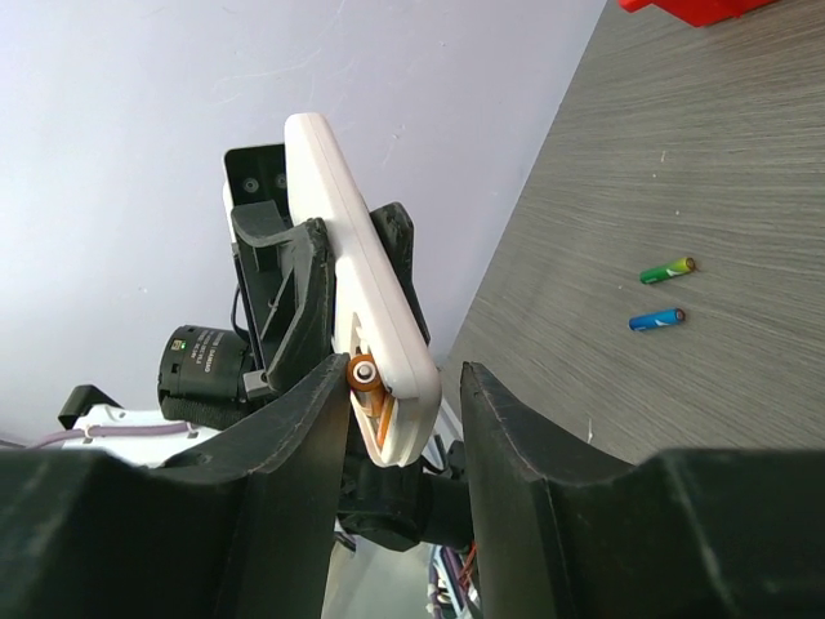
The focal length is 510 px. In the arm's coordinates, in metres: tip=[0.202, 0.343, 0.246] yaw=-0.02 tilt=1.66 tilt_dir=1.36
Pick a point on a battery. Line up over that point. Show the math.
Battery: pixel (672, 316)
Spot straight below the gripper: (405, 370)
Offset right in the picture: about -0.017 m (measured parallel to the ground, though from here the point appears right of the landing spot)
Offset up in the picture: about 0.166 m
Picture right, in the arm's axes = (cos(yaw), sin(yaw)) = (cos(-0.02), sin(-0.02)) = (1.000, -0.020)
Picture up, in the arm's axes = (-sin(yaw), cos(yaw)) = (0.020, 1.000)
Move = offset right * picture right + offset up * picture up = -0.017 * (1.000, -0.020) + 0.166 * (0.020, 1.000) = (-0.014, 0.166) m
New position = tip + move = (0.202, 0.343) + (-0.014, 0.166) = (0.188, 0.509) m
Distance to move = sqrt((-0.014)^2 + 0.166^2) = 0.167 m
Already lined up (within 0.02 m)? 0.167 >= 0.02, so no
